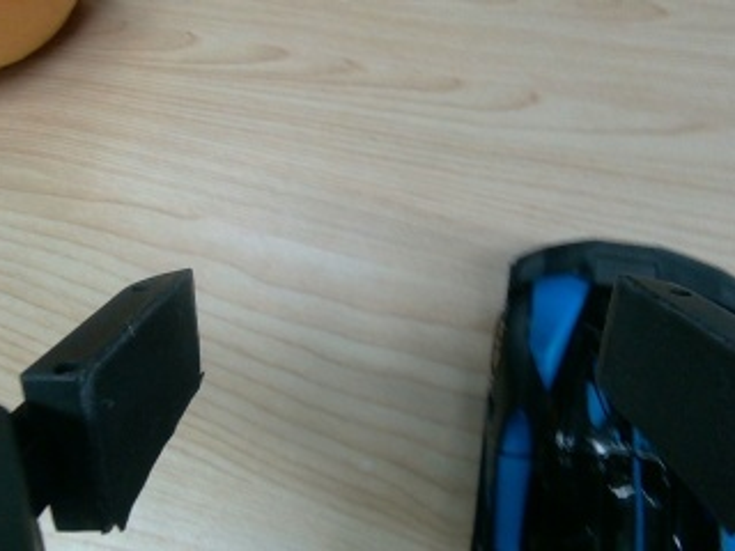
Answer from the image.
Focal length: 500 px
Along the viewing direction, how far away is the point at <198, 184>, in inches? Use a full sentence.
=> The distance between the lens and the point at <198, 184> is 8.2 inches.
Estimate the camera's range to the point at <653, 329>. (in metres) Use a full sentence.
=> Seen from the camera, the point at <653, 329> lies at a depth of 0.084 metres.
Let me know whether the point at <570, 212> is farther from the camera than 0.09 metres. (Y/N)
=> Y
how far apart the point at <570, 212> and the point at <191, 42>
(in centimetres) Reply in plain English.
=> Straight-line distance, the point at <570, 212> to the point at <191, 42>: 19.6 centimetres.
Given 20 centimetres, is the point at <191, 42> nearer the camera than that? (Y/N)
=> N
